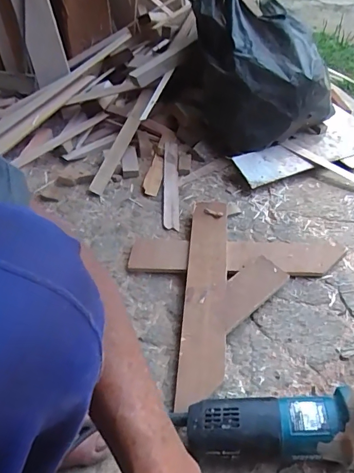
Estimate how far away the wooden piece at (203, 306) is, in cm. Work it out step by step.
Endpoints: (217, 202), (198, 401)
Physical size ≈ 30.8 cm
Apparent size = sqrt((217 - 198)^2 + (401 - 202)^2) = 200 px
Focal length ≈ 400 px
Distance = focal length * physical size / apparent size = 400 * 30.8 / 200 = 61.6 cm
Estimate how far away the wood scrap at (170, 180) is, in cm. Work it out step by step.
Endpoints: (171, 141), (171, 229)
Physical size ≈ 17.7 cm
Apparent size = 229 - 141 = 88 px
Distance = focal length * physical size / apparent size = 400 * 17.7 / 88 = 80.5 cm
